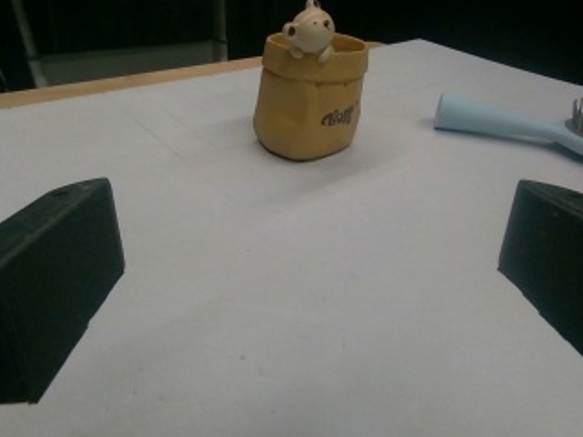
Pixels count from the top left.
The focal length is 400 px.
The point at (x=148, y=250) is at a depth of 21 cm.
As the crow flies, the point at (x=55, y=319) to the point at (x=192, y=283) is 12 cm.
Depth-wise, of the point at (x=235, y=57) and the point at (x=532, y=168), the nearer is the point at (x=532, y=168).
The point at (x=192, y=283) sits 19 cm from the camera.
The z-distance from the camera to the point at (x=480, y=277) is 21 cm.
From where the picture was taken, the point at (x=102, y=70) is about 159 cm away.
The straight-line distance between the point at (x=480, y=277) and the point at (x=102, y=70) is 174 cm.
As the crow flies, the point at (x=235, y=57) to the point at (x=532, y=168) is 174 cm.
